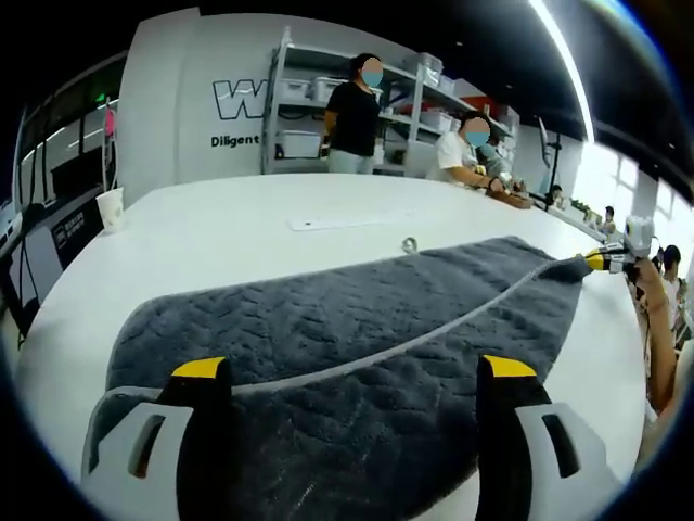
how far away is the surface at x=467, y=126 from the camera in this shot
124.1 centimetres or so.
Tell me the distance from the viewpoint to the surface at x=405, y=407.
Roughly 11.7 centimetres from the viewpoint.
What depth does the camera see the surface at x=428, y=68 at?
194.7 centimetres from the camera.
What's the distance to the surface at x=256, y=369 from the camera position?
Roughly 12.9 centimetres.
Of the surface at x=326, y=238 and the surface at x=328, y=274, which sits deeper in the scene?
The more distant is the surface at x=326, y=238.
